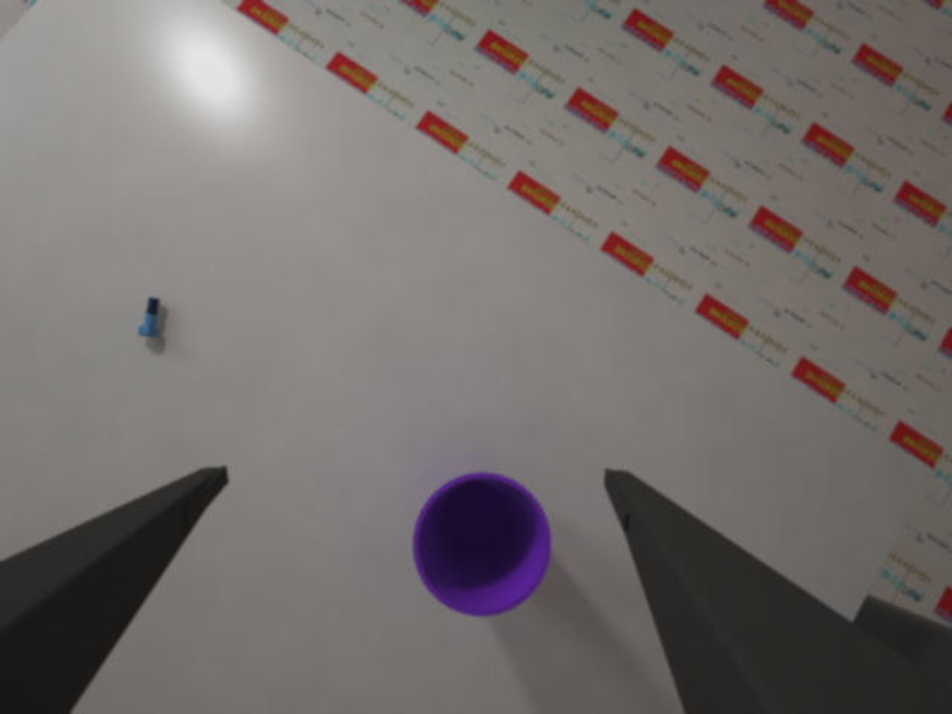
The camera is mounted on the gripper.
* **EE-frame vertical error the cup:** down: 18.1 cm
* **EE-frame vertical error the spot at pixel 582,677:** down: 26.7 cm
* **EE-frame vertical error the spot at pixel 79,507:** down: 15.3 cm
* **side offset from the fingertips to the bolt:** left: 22.5 cm
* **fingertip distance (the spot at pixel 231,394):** 31.7 cm
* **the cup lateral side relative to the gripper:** right
